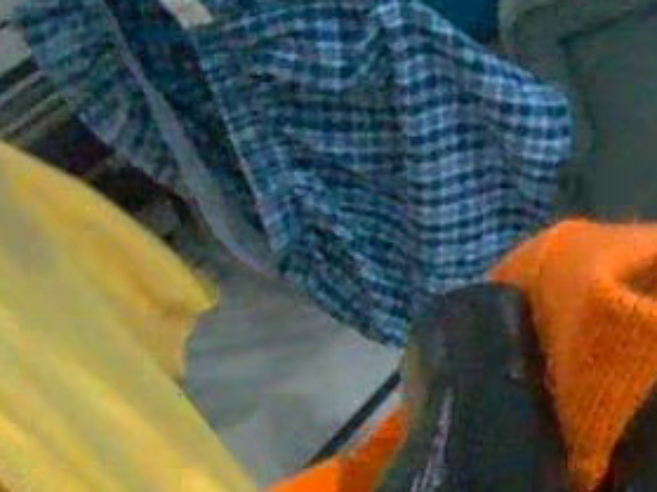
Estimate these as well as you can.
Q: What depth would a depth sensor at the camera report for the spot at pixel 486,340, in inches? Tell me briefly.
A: Depth: 2.9 inches.
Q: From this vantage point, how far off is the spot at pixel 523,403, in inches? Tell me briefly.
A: Maybe 2.6 inches.
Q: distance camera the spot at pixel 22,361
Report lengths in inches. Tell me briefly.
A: 23.8 inches, roughly.
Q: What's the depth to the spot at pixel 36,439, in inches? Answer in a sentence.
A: It's roughly 23.6 inches from the lens.
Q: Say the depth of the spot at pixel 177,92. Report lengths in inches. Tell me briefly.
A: Roughly 28.6 inches.
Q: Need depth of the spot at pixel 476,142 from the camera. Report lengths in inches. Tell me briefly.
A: About 25.2 inches.
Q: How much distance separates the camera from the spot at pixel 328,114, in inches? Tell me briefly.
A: Roughly 26.1 inches from the viewpoint.
